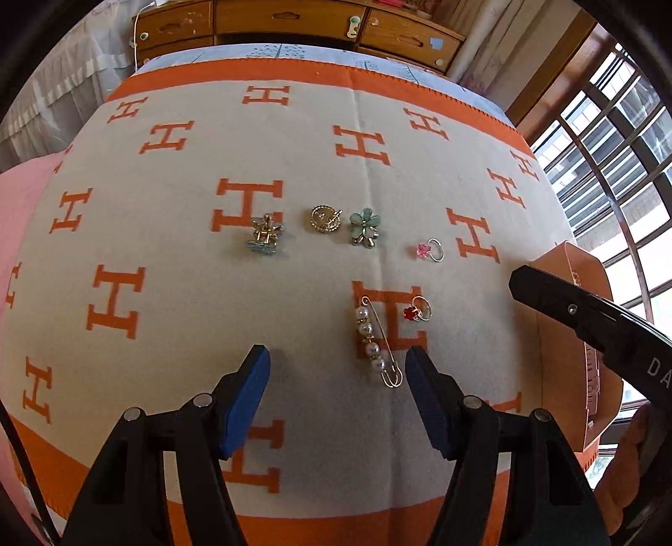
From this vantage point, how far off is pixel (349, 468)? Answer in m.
0.114 m
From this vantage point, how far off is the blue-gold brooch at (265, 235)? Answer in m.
0.136 m
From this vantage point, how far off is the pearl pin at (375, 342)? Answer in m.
0.136 m
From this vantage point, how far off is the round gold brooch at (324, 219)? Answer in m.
0.158 m
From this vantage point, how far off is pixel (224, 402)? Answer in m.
0.074 m
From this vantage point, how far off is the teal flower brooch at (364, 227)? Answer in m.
0.159 m
